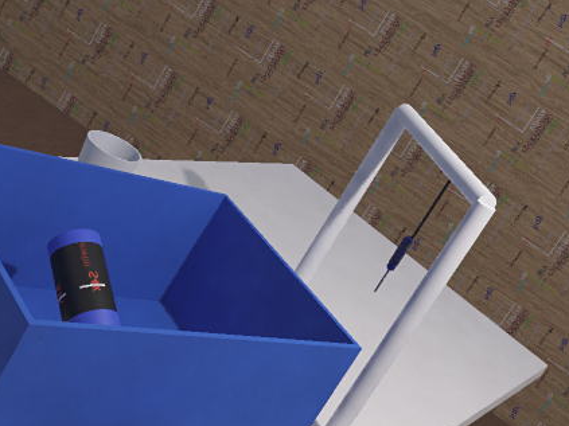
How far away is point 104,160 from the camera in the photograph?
4.401 ft

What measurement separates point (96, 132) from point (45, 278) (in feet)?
0.987

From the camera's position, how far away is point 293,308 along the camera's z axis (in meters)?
1.120

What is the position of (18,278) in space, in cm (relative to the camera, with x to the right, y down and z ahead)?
(-30.0, 7.4, 113.2)

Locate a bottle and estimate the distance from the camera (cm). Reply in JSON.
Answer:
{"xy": [82, 278], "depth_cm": 100.4}

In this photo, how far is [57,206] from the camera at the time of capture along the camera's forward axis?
1.101 m

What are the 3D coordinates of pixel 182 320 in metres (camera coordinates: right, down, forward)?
(-0.128, 0.135, 1.253)

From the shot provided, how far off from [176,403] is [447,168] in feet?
1.410

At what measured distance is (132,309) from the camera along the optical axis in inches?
48.30

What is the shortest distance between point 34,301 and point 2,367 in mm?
349

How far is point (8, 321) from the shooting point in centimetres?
79.0

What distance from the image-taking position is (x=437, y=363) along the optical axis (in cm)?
159.3

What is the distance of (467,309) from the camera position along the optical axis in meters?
1.908

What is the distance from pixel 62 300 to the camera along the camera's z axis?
3.294ft
